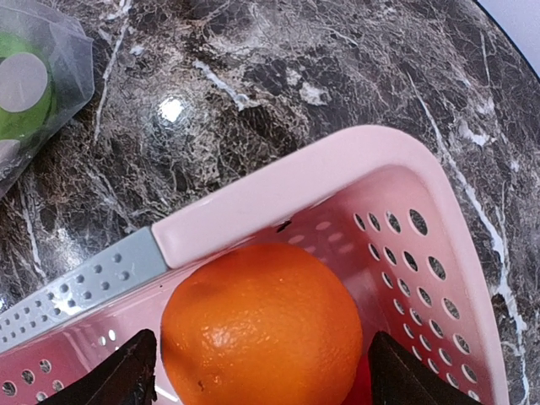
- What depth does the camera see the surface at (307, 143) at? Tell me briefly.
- Maybe 0.143 meters.
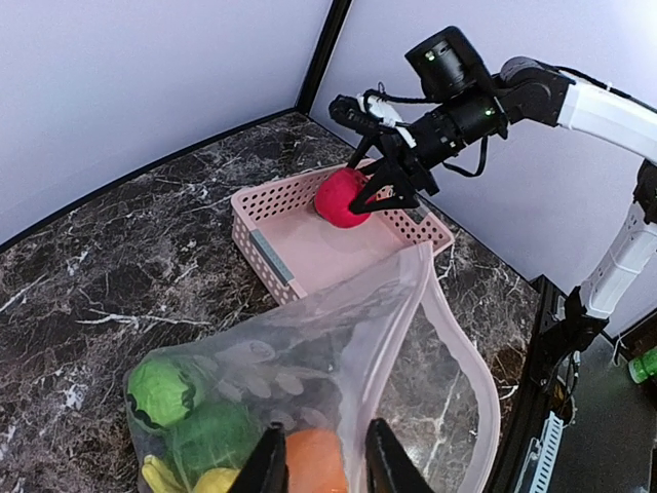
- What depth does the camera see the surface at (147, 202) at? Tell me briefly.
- Maybe 0.495 meters.
